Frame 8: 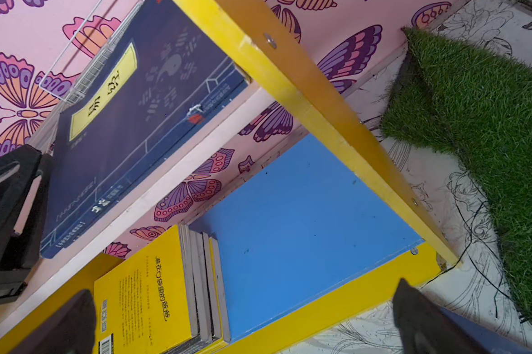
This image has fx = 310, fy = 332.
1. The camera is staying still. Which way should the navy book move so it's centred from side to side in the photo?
Right
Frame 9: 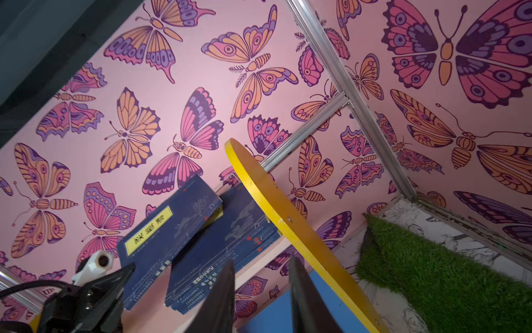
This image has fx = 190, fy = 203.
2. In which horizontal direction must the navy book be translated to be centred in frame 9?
Right
